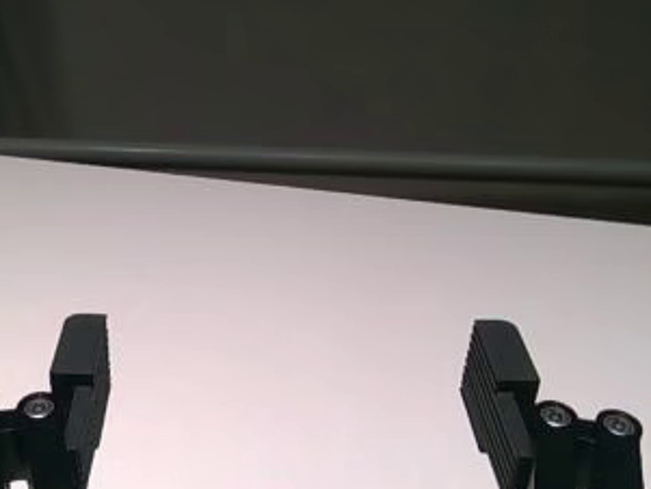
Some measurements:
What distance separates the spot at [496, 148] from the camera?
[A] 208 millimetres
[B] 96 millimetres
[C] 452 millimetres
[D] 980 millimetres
D
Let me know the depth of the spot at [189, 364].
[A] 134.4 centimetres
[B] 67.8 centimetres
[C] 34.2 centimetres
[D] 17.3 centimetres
C
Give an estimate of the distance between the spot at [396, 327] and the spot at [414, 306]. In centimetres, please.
1.9 centimetres.
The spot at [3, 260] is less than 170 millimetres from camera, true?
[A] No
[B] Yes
A
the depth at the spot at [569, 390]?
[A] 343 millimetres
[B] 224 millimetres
A
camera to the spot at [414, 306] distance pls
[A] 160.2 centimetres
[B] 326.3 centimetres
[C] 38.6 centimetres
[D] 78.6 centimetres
C
